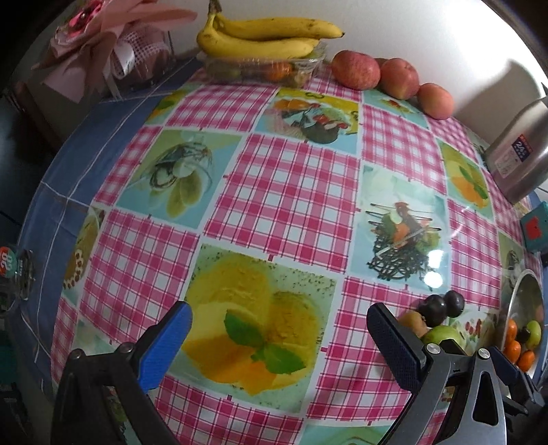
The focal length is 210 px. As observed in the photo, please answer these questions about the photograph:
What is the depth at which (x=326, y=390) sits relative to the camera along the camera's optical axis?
0.422 ft

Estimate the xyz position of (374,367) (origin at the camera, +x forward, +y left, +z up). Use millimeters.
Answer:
(134, -78, -102)

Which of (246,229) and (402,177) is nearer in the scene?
(246,229)

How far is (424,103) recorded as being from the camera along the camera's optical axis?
23.1 cm

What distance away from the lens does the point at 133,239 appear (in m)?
0.165

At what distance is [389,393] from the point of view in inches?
4.91

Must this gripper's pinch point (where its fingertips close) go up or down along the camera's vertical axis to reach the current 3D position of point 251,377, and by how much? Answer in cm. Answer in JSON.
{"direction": "down", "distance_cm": 6.6}

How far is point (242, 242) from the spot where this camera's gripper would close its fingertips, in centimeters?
5.6

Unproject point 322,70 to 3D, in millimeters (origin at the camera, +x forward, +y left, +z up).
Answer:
(267, -78, 294)

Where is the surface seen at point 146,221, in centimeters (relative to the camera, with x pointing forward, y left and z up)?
(17.0, 12.3, 1.8)

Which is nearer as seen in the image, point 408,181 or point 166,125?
point 408,181

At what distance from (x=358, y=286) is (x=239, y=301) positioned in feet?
0.306

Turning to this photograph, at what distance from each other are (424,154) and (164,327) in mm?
309

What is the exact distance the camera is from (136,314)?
0.143 meters

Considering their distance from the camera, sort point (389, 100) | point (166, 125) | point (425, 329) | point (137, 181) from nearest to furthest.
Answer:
1. point (425, 329)
2. point (137, 181)
3. point (166, 125)
4. point (389, 100)

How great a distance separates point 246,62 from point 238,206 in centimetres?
21.2

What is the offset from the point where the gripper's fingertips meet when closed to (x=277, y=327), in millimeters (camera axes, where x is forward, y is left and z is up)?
(16, 0, -28)

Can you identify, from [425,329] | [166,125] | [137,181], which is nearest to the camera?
[425,329]

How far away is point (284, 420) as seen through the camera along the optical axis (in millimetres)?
119

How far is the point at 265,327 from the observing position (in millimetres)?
146

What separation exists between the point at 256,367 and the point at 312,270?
0.283 feet

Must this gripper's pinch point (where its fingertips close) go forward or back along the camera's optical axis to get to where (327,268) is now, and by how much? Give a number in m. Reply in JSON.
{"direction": "forward", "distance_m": 0.031}

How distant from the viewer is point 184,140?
203mm

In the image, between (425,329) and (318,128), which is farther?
(318,128)

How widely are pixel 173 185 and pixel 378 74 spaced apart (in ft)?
1.077

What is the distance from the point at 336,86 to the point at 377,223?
0.238 metres

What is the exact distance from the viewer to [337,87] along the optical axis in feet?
0.823
